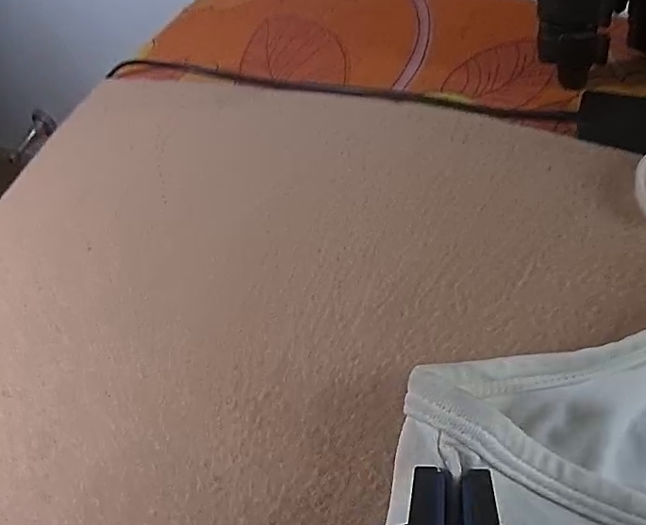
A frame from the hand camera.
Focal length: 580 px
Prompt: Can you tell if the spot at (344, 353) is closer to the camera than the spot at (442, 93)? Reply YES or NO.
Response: YES

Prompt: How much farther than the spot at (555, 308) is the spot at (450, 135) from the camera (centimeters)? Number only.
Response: 5.4

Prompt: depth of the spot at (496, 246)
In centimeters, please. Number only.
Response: 17.8

